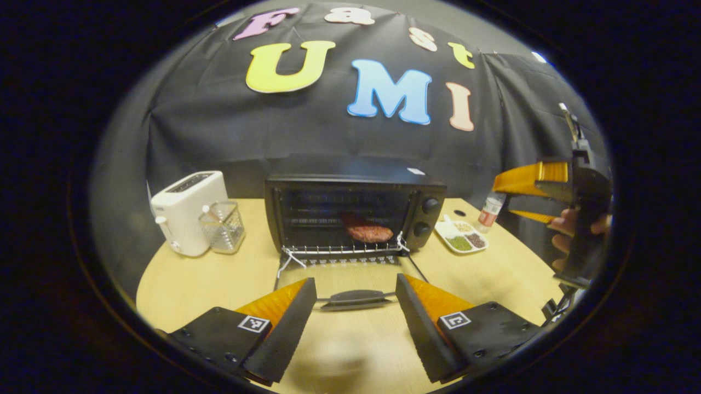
I'd like to know the distance between the door handle at pixel (356, 298) and the surface at (482, 230). Answer: 0.483m
camera to the door handle at pixel (356, 298) distance pls Answer: 0.250m
Which of the surface at (246, 261) or the surface at (260, 182) is the shorter distance from the camera? Answer: the surface at (246, 261)
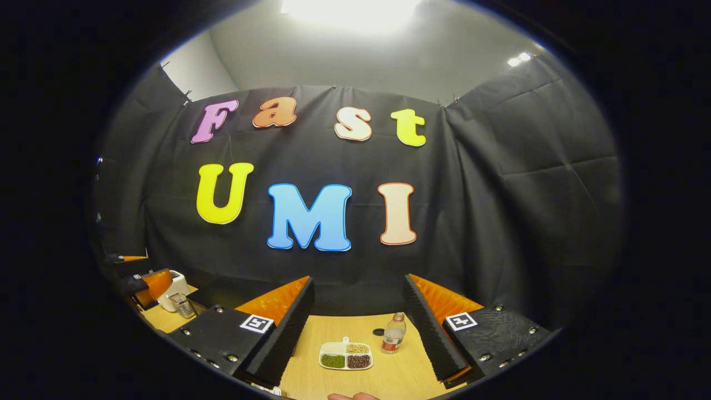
I'd like to know the distance between the bottle at pixel (392, 334) and the surface at (439, 178). Answer: 0.739m
camera to the bottle at pixel (392, 334) distance pls Answer: 0.340m
Which of the surface at (417, 121) or the surface at (327, 303) is the shorter distance from the camera? Answer: the surface at (327, 303)
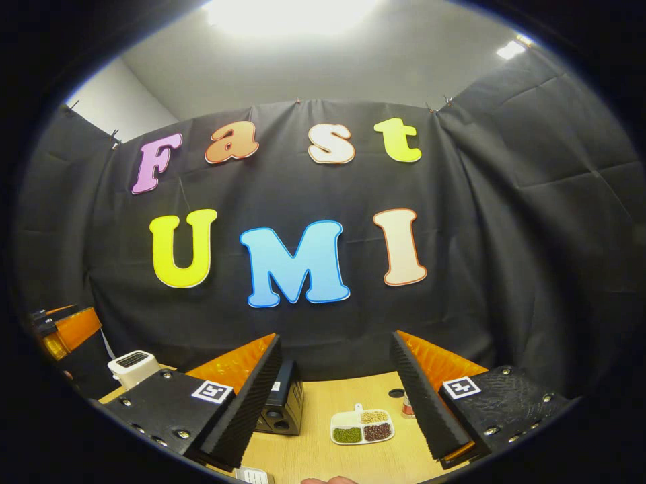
I'd like to know the distance between the surface at (356, 227) and the surface at (256, 289). Answer: 0.387m
camera to the surface at (256, 289) distance pls Answer: 0.641m
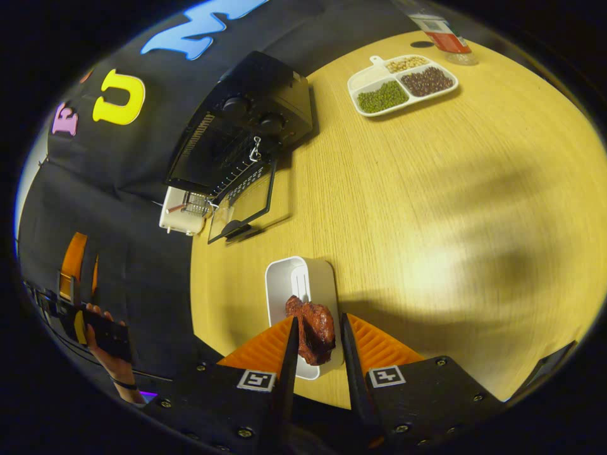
I'd like to know the distance between the surface at (424, 225) and the surface at (346, 198). Answer: 0.102m
camera to the surface at (404, 365) distance pls Answer: 0.061m
